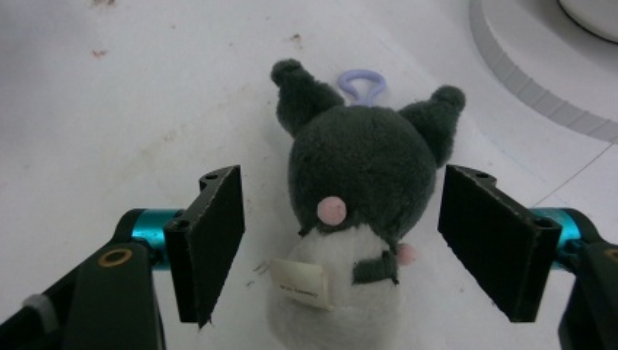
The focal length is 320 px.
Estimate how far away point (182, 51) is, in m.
0.208
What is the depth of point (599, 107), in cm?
15.8
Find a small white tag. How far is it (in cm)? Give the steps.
Position in the image: (299, 279)
Endpoints: (271, 279), (329, 288)
Size in the image = sqrt((329 - 271)^2 + (288 - 279)^2) = 59 px
Actual size: about 1.5 cm
Depth = focal length * actual size / size in the image = 320 * 1.5 / 59 = 8.1 cm
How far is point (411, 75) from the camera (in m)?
0.187
